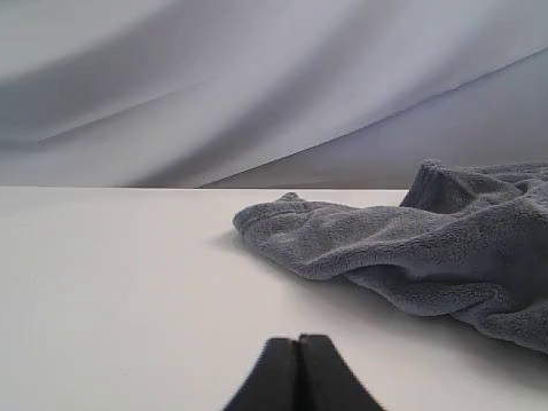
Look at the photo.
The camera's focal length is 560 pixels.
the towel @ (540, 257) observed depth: 39.7 centimeters
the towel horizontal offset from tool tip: 17.2 centimeters right
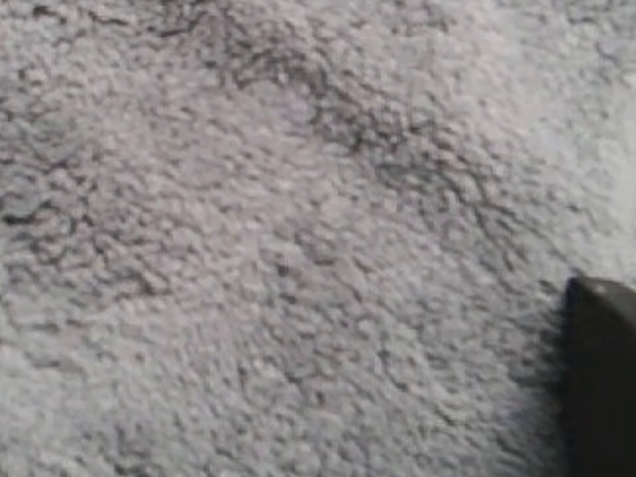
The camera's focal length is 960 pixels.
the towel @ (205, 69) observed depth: 11.5 centimeters
